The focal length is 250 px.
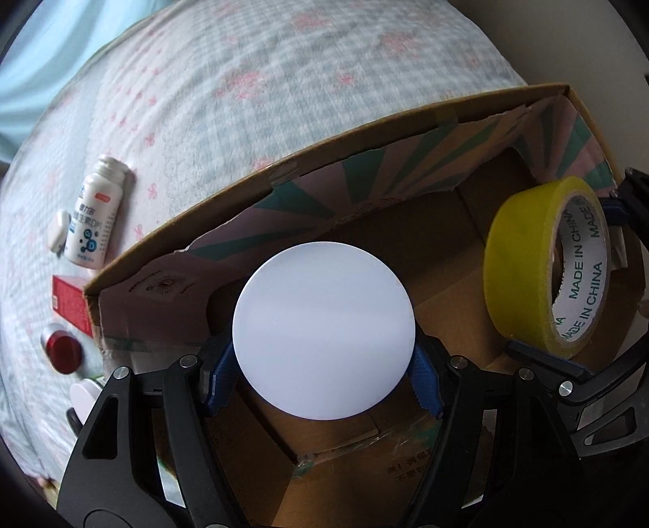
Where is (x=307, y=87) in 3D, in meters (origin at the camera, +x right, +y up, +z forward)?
(-0.015, 0.143, 0.187)

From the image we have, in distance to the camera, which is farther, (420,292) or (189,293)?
(420,292)

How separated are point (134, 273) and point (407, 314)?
0.110 meters

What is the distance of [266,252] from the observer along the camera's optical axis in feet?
0.443

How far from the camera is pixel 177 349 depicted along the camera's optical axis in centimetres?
11.8

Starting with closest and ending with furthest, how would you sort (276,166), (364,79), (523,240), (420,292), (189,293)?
1. (276,166)
2. (523,240)
3. (189,293)
4. (420,292)
5. (364,79)

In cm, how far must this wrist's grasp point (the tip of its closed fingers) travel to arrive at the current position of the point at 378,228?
7.1

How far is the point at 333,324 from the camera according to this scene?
0.275 ft

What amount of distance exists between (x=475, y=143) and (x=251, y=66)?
218 millimetres

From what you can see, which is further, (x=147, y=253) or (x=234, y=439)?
(x=234, y=439)

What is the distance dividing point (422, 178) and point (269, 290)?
0.102 meters

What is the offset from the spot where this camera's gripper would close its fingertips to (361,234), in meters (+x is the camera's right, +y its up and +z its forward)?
(0.025, 0.045, 0.036)

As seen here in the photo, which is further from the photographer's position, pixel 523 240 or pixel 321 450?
pixel 321 450

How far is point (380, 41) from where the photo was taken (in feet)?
0.631

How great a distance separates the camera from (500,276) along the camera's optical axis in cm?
11.8

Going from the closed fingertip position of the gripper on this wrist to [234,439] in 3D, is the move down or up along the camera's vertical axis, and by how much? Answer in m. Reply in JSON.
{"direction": "down", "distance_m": 0.084}

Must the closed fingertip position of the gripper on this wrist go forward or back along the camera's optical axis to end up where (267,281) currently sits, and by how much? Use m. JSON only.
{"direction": "back", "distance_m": 0.043}

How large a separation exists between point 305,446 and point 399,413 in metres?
0.078

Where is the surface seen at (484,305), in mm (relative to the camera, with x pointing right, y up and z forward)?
(123, -43, 161)

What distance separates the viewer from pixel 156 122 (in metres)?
0.191

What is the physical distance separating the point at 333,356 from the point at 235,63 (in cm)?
27.5

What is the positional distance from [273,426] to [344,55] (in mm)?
332

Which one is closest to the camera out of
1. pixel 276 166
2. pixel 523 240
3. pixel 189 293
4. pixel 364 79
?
pixel 276 166

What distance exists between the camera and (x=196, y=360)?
75 millimetres

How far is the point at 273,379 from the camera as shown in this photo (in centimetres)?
7.8

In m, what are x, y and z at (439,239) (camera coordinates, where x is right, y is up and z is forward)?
(0.082, 0.007, 0.166)

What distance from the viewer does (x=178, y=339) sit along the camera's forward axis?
122 mm
